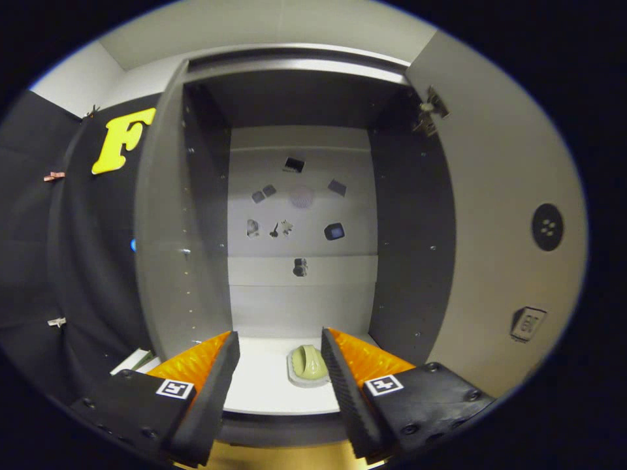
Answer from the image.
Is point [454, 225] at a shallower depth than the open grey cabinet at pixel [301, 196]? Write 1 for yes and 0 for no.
1
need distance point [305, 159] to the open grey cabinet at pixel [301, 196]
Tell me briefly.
Roughly 108 mm in a straight line.
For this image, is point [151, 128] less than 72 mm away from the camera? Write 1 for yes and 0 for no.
0
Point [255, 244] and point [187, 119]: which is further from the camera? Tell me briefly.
That's point [255, 244].
